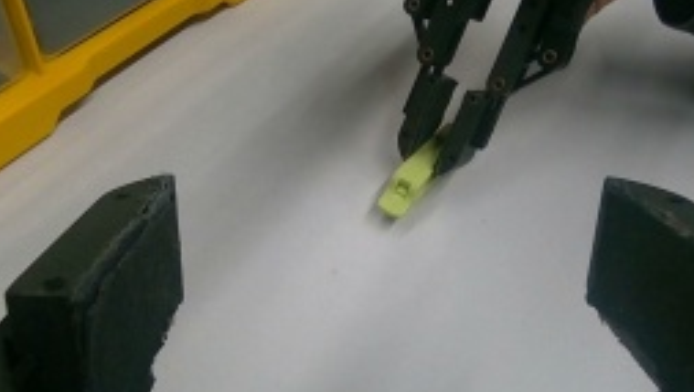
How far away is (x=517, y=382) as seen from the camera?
0.22 metres

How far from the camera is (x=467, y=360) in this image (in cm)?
22.2

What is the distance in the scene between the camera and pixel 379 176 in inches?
11.04

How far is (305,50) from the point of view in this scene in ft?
1.12

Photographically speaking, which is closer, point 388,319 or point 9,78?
point 388,319

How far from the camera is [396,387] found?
0.21 m

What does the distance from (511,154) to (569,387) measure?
121 millimetres

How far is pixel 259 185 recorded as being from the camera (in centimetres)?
27.0

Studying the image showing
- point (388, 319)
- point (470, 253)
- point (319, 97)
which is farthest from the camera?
point (319, 97)

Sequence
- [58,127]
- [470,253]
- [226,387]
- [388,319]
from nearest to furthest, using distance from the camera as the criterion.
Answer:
[226,387] → [388,319] → [470,253] → [58,127]

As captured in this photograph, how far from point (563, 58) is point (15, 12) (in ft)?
0.75

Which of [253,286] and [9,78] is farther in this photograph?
[9,78]

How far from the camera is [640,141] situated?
31.4 centimetres

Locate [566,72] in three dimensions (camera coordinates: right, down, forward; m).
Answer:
(0.128, -0.073, 0.349)

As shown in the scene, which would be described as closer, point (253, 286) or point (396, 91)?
point (253, 286)

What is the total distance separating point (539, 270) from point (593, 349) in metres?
0.04

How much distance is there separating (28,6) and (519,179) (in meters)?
0.24

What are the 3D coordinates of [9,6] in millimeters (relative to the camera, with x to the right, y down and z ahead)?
(-141, -79, 242)

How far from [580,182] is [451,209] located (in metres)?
0.07

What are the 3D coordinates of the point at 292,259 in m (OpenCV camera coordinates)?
(-0.023, 0.026, 0.245)

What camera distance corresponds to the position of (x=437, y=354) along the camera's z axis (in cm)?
22.3

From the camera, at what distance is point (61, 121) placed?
11.27 inches

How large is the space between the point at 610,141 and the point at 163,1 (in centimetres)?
25.0
